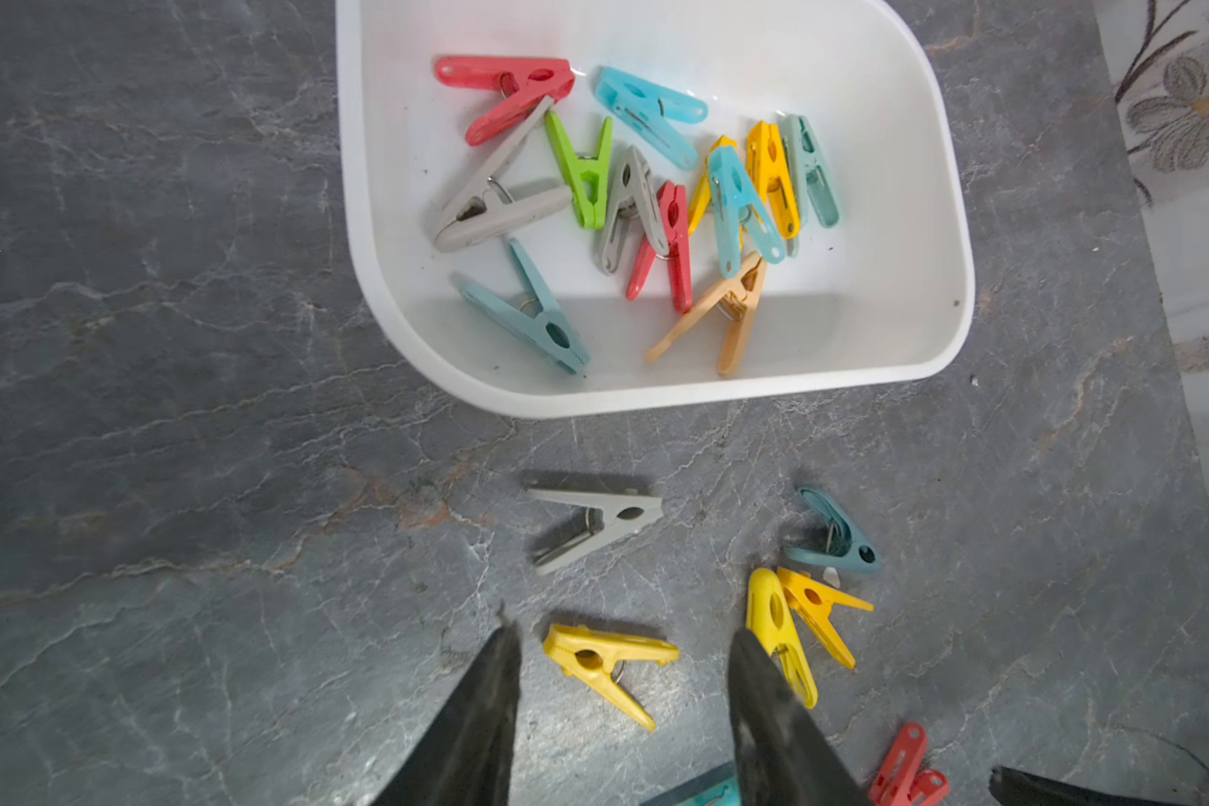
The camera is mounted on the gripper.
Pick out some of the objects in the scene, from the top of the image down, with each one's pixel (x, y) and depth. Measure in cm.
- red clothespin: [523, 83]; 19.2 cm
- light blue clothespin: [644, 105]; 21.2 cm
- yellow clothespin: [766, 165]; 23.8 cm
- teal clothespin: [810, 174]; 25.7 cm
- green clothespin: [587, 178]; 20.5 cm
- gray clothespin: [631, 194]; 20.0 cm
- red clothespin: [672, 201]; 21.4 cm
- light blue clothespin: [736, 203]; 21.2 cm
- gray clothespin: [481, 209]; 18.3 cm
- yellow clothespin: [738, 297]; 21.9 cm
- light blue clothespin: [549, 331]; 19.2 cm
- gray clothespin: [610, 517]; 18.5 cm
- teal clothespin: [848, 547]; 22.7 cm
- yellow clothespin: [813, 601]; 22.1 cm
- yellow clothespin: [769, 617]; 20.4 cm
- yellow clothespin: [591, 657]; 18.2 cm

